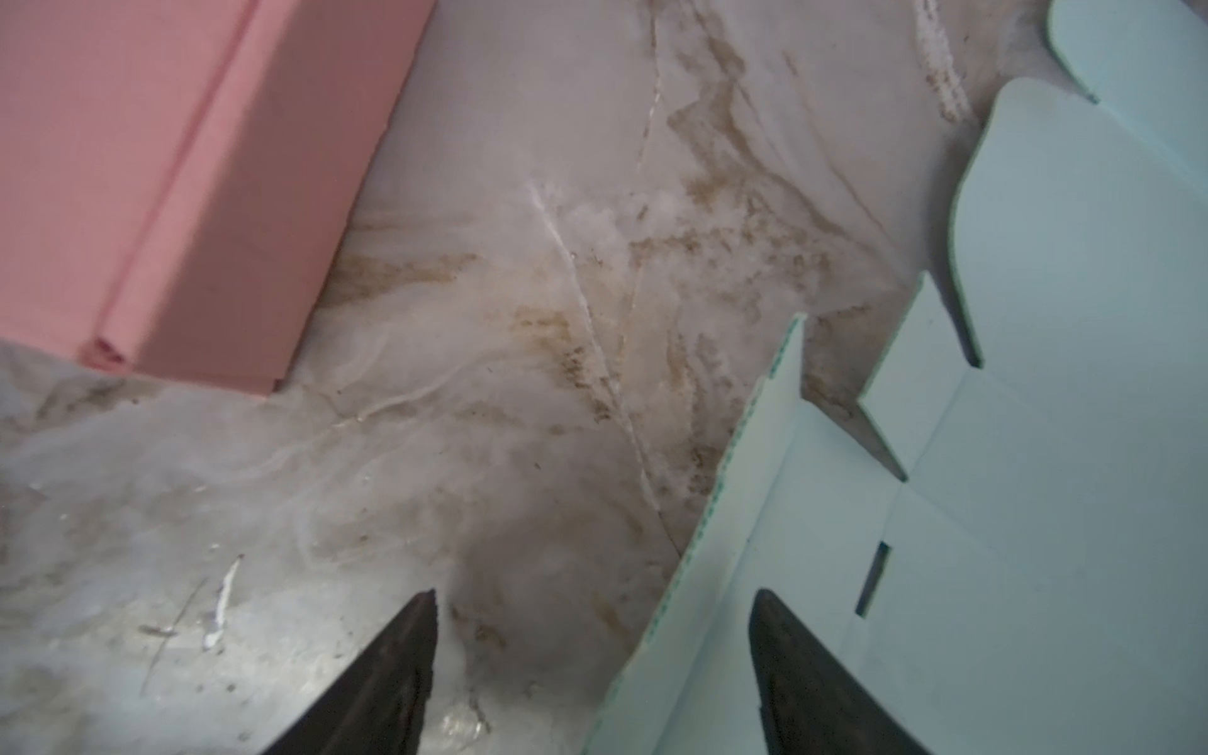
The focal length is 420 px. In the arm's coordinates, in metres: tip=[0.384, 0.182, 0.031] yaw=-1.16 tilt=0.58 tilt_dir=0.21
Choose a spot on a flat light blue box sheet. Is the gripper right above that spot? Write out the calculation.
Flat light blue box sheet: pixel (1046, 458)
Spot straight below the gripper: (581, 590)
Error right in the image ~ 0.144 m
Error up in the image ~ 0.029 m
Image right, in the arm's axes = (cos(yaw), sin(yaw)) = (cos(-1.16), sin(-1.16)) = (0.399, -0.917)
Image up, in the arm's axes = (-sin(yaw), cos(yaw)) = (0.917, 0.399)
Move = error right * image right + error up * image up = 0.144 * (0.399, -0.917) + 0.029 * (0.917, 0.399) = (0.084, -0.120) m
Goal = tip + move = (0.384, 0.182) + (0.084, -0.120) = (0.468, 0.062) m
Distance to move = sqrt(0.084**2 + (-0.120)**2) = 0.146 m
Lined up (within 0.02 m)? 0.146 >= 0.02, so no
